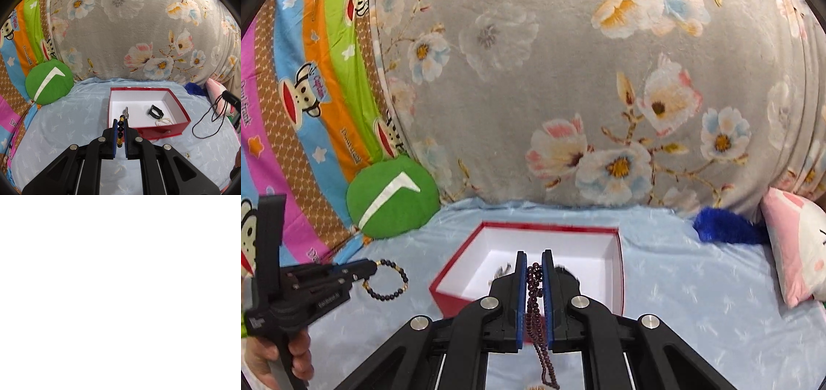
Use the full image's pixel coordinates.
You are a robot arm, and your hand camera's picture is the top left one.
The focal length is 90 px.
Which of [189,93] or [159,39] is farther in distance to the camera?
[189,93]

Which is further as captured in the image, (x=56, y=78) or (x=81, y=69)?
(x=81, y=69)

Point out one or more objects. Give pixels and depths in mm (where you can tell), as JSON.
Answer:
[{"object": "bead bracelet", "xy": [121, 130]}, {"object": "box handle", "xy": [166, 131], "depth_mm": 296}]

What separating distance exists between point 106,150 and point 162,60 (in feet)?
2.034

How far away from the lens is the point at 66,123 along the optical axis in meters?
0.372

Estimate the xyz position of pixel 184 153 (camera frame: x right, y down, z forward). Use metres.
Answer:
(0.258, 0.227, 0.254)

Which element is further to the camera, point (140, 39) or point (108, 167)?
point (140, 39)

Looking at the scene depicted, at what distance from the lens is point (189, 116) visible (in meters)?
0.420

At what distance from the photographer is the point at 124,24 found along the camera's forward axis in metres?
0.377

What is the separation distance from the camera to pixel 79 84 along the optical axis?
2.019ft

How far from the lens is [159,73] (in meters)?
0.613

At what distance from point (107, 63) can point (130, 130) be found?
0.542 meters

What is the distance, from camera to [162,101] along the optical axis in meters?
0.519

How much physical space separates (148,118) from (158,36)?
463 mm

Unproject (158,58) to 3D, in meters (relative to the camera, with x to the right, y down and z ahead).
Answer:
(0.247, -0.254, 0.522)

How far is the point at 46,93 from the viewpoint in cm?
43.5

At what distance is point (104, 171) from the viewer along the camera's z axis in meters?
0.224

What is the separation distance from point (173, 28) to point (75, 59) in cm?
64.9
